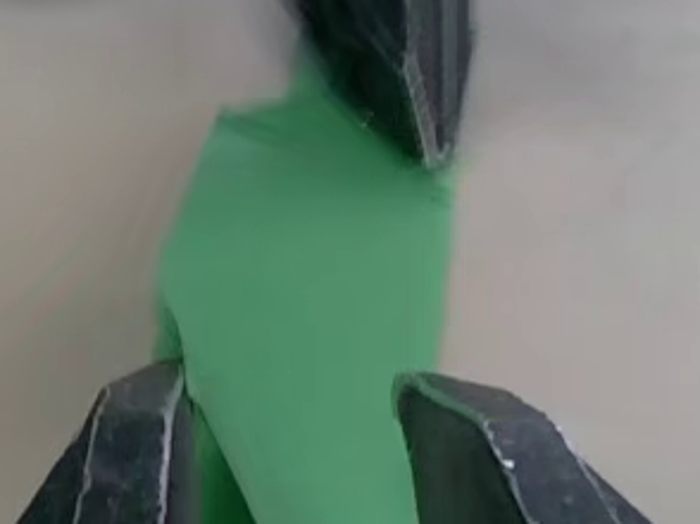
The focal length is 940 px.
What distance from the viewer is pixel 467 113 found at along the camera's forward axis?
0.182 metres

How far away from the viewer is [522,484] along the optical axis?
2.88 inches

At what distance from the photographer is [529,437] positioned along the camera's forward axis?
0.258 feet

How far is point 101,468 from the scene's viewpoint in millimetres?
71

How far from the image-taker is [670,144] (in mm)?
190

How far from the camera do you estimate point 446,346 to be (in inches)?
5.83

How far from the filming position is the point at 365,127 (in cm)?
16.9

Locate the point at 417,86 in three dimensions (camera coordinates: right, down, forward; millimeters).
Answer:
(11, -29, 157)

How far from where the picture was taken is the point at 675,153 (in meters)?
0.189

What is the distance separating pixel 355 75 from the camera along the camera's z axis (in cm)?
16.2

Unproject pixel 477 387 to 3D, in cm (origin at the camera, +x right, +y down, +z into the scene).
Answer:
(1.3, 1.3, 9.9)
